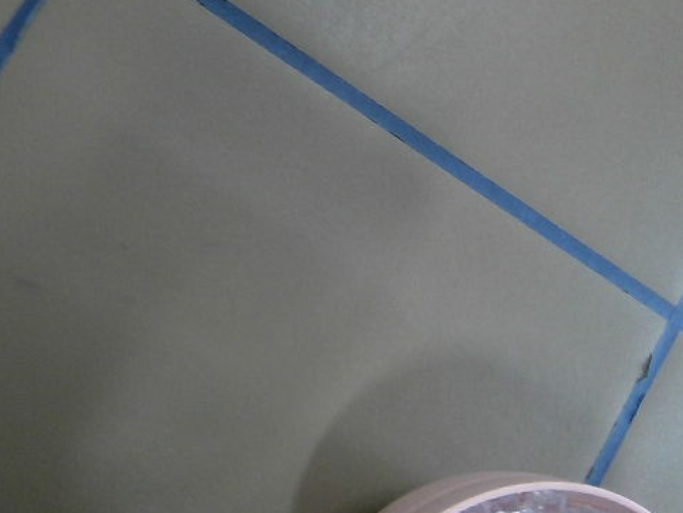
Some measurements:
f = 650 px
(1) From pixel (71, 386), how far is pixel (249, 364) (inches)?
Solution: 3.6
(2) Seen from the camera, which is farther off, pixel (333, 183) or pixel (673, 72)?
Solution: pixel (673, 72)
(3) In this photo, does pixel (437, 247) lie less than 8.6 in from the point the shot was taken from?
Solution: no
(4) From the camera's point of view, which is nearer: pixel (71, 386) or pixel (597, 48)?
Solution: pixel (71, 386)
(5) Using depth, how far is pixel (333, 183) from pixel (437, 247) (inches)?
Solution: 2.8
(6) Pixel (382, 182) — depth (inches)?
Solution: 14.3
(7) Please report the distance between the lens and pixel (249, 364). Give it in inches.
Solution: 13.6
